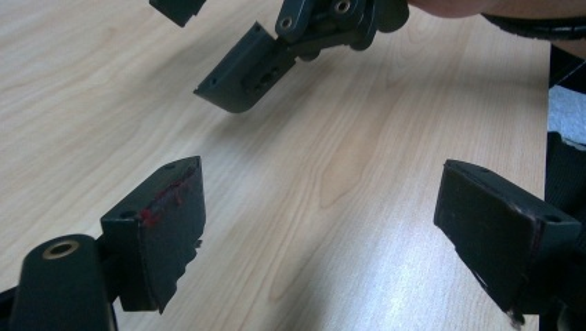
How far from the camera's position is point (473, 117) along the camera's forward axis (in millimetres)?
232

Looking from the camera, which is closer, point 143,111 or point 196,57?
point 143,111

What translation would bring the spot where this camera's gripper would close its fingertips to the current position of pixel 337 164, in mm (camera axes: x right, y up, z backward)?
(19, 7, -81)

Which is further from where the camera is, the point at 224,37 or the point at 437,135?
the point at 224,37

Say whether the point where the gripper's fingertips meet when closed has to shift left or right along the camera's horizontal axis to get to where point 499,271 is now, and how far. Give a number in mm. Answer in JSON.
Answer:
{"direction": "right", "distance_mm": 40}

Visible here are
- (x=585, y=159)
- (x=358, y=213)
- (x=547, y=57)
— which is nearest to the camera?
(x=358, y=213)

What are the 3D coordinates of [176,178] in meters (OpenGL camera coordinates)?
(-0.031, -0.004, -0.080)

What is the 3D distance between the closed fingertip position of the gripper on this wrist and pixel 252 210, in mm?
69

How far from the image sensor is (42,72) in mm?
212

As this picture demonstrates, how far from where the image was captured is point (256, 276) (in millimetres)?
149

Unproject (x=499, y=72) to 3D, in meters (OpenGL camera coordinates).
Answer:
(0.188, 0.084, -0.268)

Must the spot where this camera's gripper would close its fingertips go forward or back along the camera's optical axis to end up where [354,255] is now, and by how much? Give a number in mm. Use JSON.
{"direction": "forward", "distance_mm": 48}

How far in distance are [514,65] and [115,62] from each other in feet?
1.136

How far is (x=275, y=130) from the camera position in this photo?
20.4 cm

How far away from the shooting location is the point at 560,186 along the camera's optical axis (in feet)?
0.808

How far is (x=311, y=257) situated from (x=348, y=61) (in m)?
0.173

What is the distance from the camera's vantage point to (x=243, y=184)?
0.585ft

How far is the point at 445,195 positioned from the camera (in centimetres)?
9.3

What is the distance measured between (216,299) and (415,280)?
0.335ft

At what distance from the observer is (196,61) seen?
0.772 feet

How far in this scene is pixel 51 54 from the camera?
223 mm

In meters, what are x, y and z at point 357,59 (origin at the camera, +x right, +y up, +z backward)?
(0.056, 0.091, -0.257)

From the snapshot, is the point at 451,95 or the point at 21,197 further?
the point at 451,95

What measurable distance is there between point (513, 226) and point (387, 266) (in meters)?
0.100

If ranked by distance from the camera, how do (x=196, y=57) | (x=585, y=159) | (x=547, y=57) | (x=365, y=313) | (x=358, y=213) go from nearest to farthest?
(x=365, y=313), (x=358, y=213), (x=196, y=57), (x=585, y=159), (x=547, y=57)

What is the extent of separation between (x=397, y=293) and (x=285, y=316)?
5.8cm

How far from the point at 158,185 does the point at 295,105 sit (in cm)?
15.6
